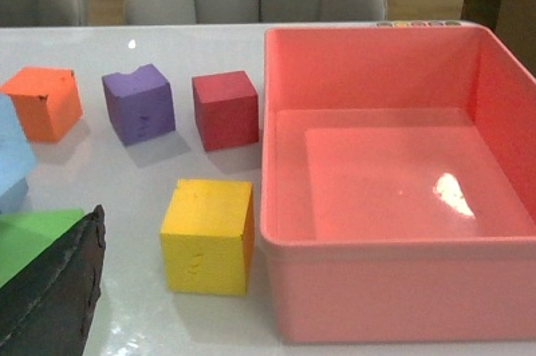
(1) Is the yellow cube less than 50 centimetres from where the fingers end?
Solution: yep
